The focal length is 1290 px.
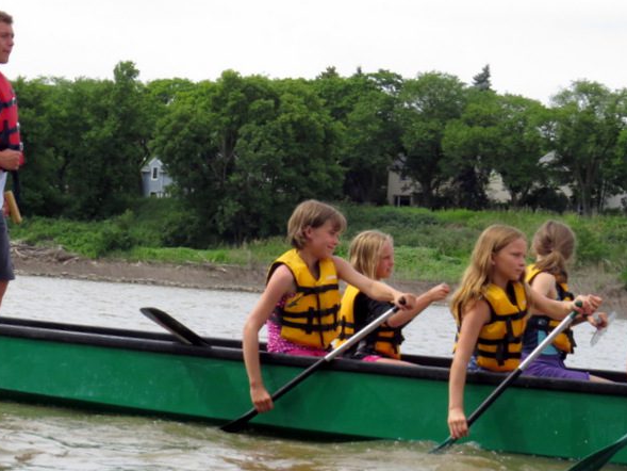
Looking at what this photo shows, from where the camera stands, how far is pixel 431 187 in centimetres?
6741

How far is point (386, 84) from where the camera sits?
71.8m

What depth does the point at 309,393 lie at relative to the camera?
6.36 m

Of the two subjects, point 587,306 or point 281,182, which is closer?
point 587,306

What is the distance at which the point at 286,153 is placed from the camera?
170ft

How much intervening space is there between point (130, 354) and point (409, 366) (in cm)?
148

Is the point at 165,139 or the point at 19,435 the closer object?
the point at 19,435

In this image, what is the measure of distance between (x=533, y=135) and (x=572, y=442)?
5884 centimetres

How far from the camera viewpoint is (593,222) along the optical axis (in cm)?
5305

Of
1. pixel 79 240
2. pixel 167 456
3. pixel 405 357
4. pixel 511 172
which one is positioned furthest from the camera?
pixel 511 172

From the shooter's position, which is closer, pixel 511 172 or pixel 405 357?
pixel 405 357

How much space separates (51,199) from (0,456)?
1997 inches

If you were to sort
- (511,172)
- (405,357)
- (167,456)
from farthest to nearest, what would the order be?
(511,172) > (405,357) > (167,456)

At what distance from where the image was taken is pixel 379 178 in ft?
220

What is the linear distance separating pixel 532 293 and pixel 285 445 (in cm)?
141

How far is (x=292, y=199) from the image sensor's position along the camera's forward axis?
5196cm

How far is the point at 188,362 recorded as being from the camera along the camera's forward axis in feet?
21.5

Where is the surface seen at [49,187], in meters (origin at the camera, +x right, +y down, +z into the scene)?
(-11.40, -2.09, 55.58)

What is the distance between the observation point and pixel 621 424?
19.2ft

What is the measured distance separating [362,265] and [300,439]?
0.94 meters

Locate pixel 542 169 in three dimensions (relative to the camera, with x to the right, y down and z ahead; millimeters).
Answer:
(11311, -3235, 63376)

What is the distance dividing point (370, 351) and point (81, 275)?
3697 cm

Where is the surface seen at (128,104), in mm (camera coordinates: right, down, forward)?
(-8420, -5928, 58418)
